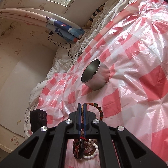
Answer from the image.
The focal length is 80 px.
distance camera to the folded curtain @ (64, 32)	74.0 cm
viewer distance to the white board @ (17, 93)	65.1 cm
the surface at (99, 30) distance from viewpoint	53.1 cm
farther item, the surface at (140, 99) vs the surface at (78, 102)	the surface at (78, 102)
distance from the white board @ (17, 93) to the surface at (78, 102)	79.4 cm
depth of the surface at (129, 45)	18.9 cm
